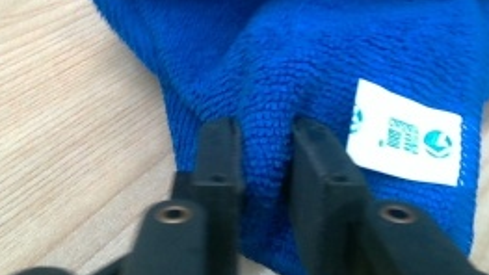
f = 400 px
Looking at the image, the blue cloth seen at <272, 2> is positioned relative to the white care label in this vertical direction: up.
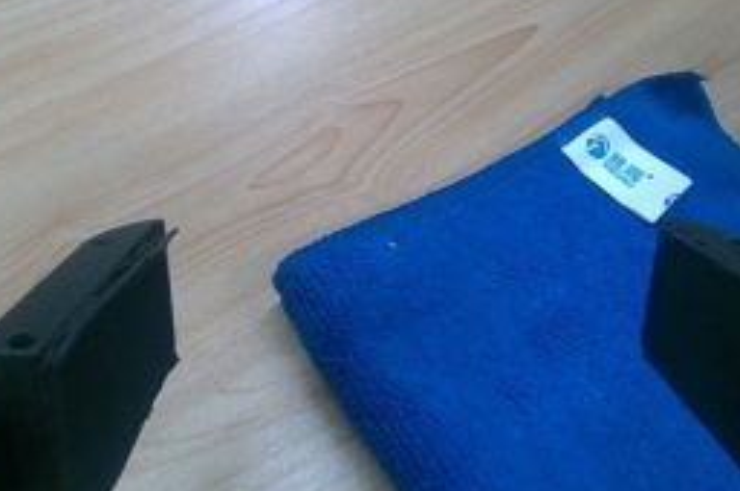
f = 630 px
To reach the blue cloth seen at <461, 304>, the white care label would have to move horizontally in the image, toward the left.
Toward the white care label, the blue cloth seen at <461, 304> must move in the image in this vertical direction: up.
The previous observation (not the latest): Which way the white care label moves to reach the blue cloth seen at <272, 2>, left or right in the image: left.
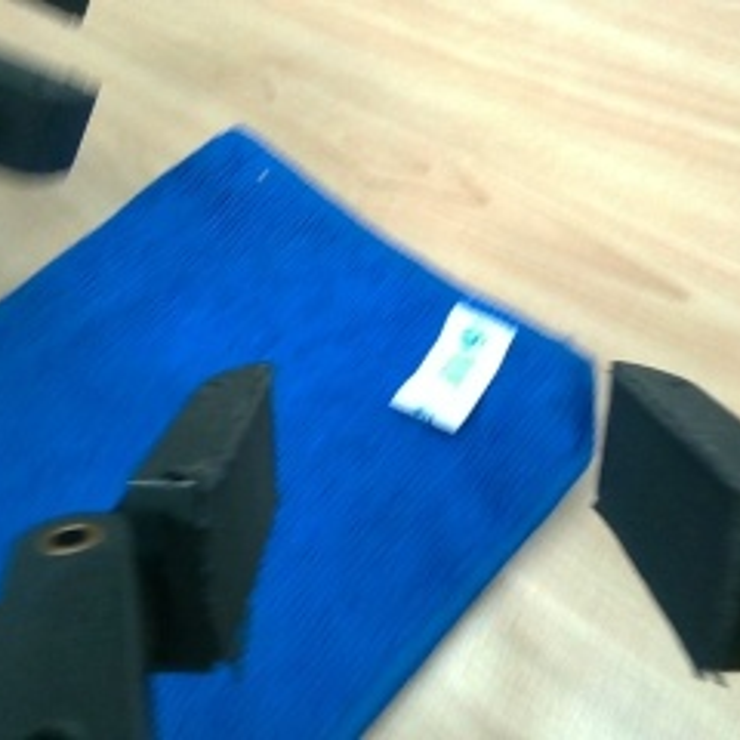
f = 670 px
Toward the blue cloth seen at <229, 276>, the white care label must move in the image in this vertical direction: up.
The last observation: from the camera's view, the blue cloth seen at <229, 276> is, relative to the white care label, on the left.
